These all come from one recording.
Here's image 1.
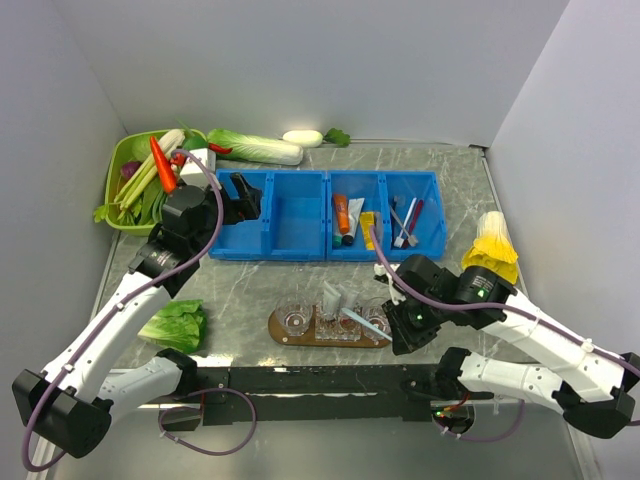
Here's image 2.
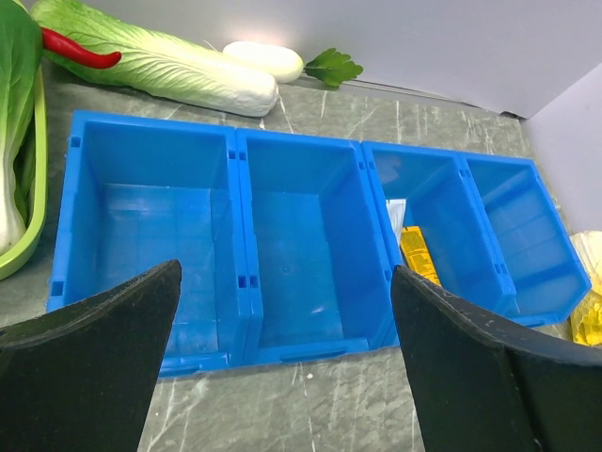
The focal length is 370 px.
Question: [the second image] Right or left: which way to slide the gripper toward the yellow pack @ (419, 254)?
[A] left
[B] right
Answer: B

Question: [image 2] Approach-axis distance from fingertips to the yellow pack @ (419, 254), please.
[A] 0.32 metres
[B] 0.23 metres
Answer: B

